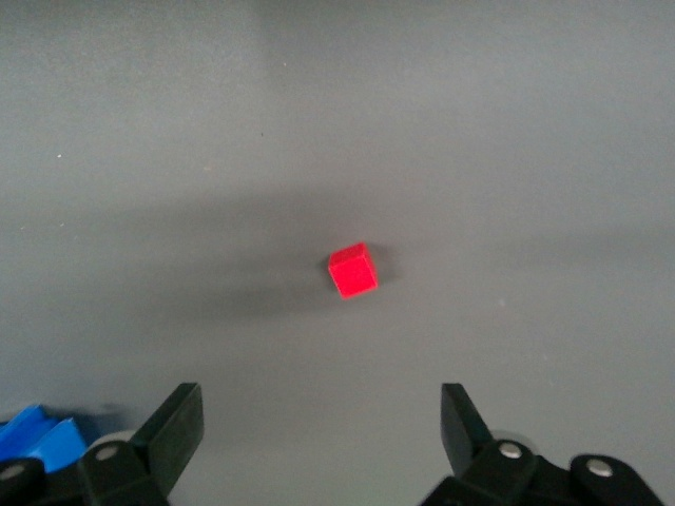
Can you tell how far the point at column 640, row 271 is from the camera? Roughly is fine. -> ~0.40 m
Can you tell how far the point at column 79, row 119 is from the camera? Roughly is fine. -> ~0.37 m
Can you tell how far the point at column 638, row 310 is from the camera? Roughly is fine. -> ~0.42 m
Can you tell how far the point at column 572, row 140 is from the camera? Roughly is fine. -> ~0.36 m
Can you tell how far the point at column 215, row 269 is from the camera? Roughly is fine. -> ~0.42 m
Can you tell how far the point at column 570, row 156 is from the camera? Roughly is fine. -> ~0.36 m
